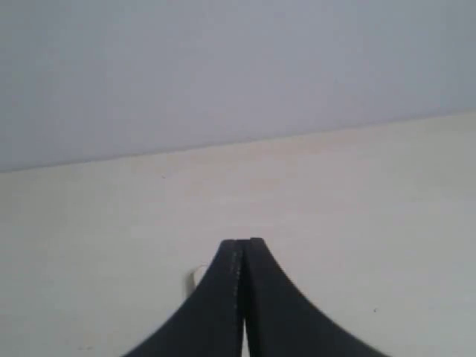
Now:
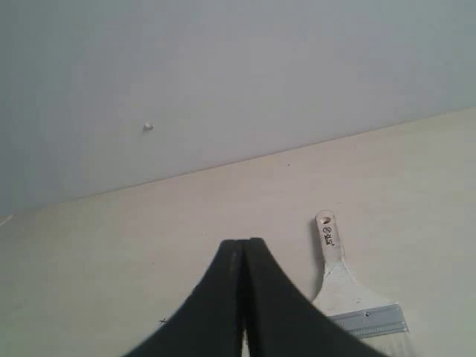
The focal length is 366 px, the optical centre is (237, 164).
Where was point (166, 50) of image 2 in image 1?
out of view
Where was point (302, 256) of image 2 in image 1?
hidden
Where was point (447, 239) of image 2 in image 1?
hidden
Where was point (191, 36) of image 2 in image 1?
[34, 9]
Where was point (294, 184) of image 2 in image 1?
[171, 217]
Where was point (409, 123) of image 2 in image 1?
[295, 144]
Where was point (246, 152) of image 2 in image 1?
[115, 157]
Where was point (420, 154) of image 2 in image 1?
[304, 192]
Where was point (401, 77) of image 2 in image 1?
[293, 98]
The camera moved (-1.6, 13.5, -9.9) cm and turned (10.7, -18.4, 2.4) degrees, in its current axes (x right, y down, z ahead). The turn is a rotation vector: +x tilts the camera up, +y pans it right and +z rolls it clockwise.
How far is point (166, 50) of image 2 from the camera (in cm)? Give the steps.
Same point in image 1: out of view, so can't triangulate
Depth ≈ 67.4 cm
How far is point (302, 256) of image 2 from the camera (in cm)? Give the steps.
Same point in image 1: hidden, so can't triangulate
Depth ≈ 43.7 cm
